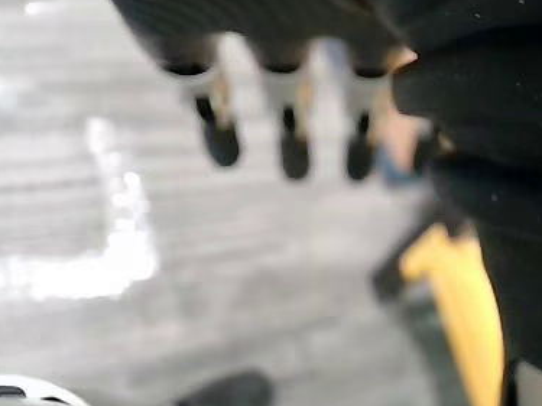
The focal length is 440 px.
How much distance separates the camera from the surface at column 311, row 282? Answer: 57.9 cm.
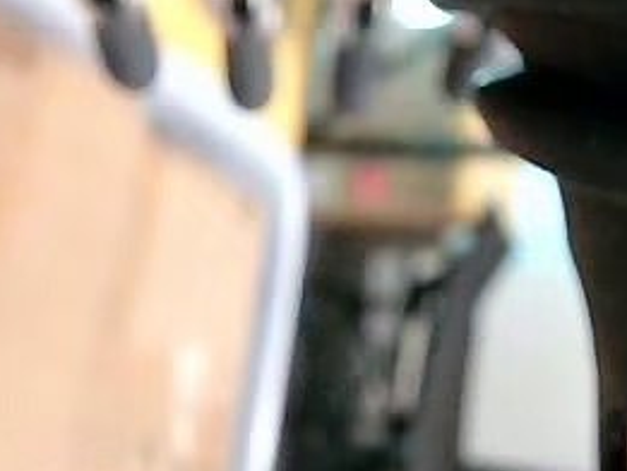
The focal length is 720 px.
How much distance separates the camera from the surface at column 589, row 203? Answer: 6.8 cm.
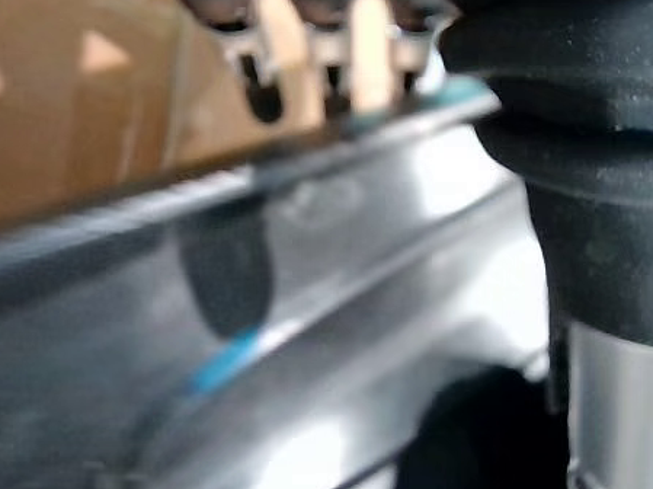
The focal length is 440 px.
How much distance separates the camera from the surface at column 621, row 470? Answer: 7.2 cm.
